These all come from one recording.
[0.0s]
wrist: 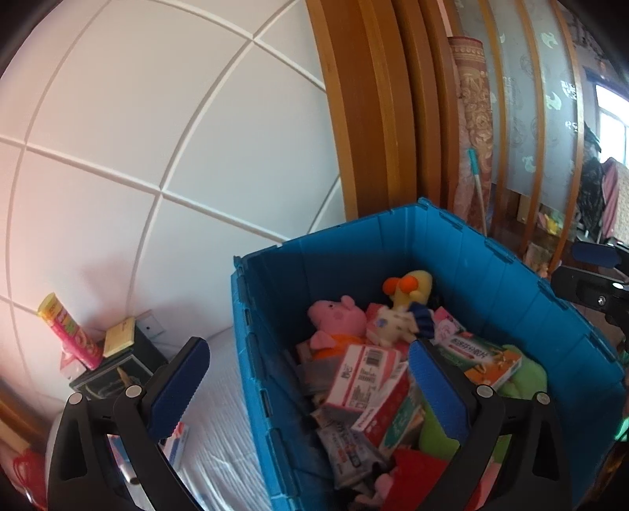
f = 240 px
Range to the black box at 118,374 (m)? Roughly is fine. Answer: 0.42 m.
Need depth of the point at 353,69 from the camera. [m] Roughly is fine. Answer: 0.41 m.
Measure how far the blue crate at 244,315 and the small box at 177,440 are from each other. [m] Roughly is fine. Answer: 0.42 m.
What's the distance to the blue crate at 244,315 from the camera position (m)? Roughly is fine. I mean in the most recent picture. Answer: 0.29 m.
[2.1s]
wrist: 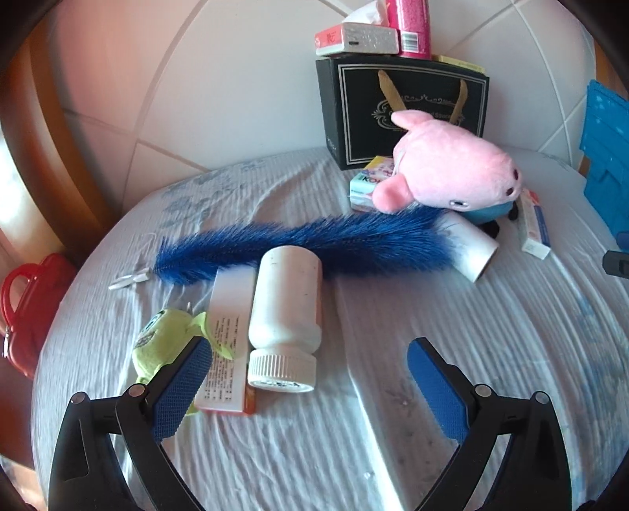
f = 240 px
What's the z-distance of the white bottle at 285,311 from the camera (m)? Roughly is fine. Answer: 0.16 m.
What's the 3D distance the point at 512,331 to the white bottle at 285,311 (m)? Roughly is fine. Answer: 0.20 m.
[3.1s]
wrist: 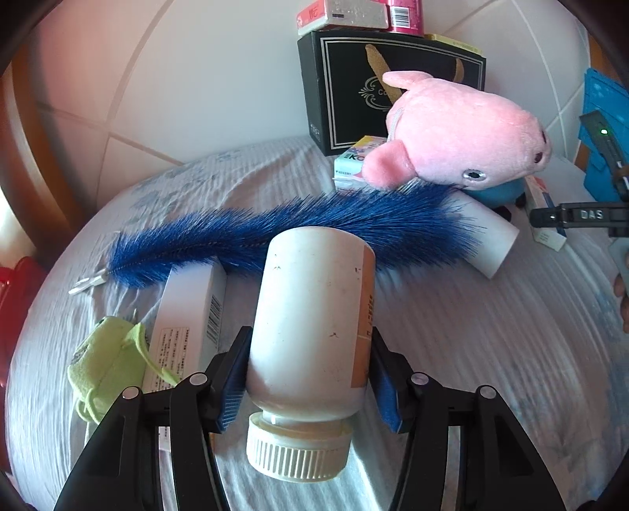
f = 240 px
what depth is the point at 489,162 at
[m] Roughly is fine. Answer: 0.10 m.
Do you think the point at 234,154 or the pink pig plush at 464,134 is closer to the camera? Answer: The pink pig plush at 464,134.
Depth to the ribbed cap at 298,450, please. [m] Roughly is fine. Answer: 0.07 m.
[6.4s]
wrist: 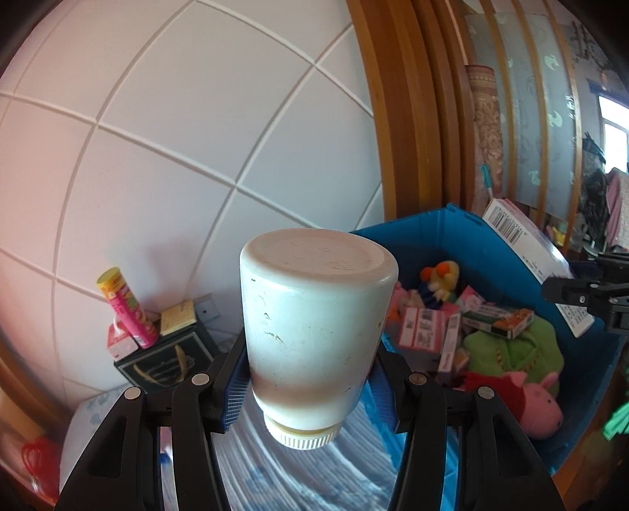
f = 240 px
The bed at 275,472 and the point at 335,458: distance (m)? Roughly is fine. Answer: 0.13 m.
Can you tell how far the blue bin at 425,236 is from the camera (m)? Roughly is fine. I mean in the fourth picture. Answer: 0.59 m.
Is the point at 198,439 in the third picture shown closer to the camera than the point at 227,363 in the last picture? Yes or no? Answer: Yes.
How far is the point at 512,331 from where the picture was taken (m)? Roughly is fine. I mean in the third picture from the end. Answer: 0.16 m.
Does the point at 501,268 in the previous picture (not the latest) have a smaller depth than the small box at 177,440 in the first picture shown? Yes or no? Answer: Yes.
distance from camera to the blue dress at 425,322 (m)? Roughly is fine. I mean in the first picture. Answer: 0.36 m.
